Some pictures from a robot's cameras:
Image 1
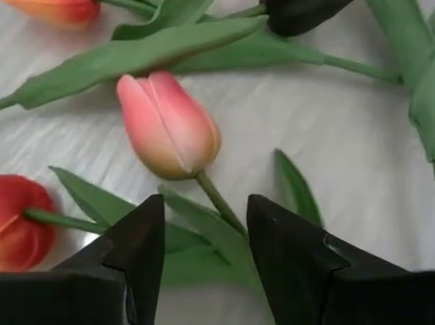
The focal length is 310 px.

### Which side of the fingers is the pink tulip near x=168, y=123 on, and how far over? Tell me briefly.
Probably 1.4 centimetres left.

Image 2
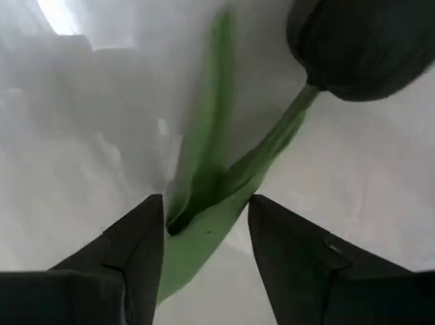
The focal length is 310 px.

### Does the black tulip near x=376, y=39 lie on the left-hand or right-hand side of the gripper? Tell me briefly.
Right, I think.

